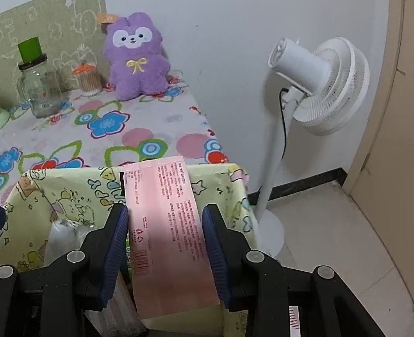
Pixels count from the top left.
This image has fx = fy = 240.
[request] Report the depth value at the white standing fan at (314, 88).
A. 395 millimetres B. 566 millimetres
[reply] B
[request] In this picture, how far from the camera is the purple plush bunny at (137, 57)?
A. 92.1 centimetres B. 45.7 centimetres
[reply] B
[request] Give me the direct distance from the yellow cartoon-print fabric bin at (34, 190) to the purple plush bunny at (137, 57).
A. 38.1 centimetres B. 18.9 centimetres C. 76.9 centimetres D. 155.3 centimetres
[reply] A
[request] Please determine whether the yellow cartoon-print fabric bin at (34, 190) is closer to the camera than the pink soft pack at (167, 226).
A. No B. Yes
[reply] A
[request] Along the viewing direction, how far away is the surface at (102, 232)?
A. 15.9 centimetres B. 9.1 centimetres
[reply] B
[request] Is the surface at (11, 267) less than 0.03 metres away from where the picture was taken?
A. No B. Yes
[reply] A
